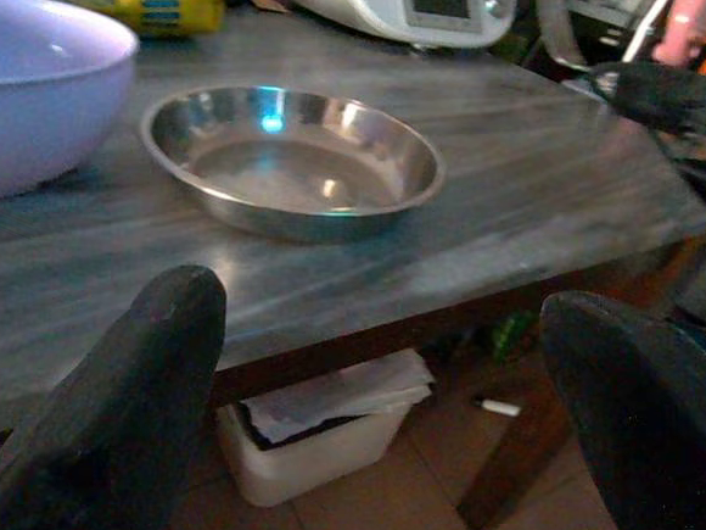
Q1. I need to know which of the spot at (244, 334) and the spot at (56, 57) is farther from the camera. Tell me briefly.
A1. The spot at (56, 57) is further.

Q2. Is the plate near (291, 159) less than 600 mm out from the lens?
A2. Yes

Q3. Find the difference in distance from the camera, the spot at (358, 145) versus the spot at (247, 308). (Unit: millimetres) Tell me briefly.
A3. Estimated 118 mm.

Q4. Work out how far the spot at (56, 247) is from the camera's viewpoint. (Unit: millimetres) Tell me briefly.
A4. Estimated at 200 mm.

